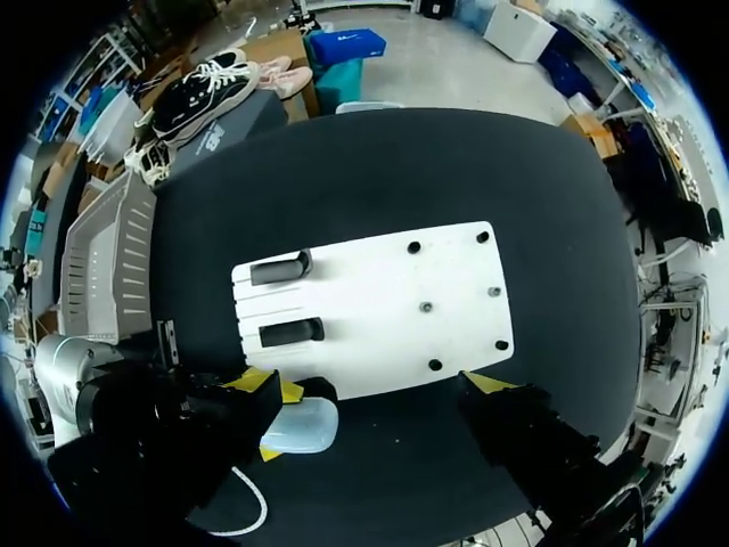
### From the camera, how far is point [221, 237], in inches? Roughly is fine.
10 in

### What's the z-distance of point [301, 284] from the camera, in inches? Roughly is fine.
9 in

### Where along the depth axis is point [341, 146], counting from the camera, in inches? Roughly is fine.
10 in

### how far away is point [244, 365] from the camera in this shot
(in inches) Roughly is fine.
9 in

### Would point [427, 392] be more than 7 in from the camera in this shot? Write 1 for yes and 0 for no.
1

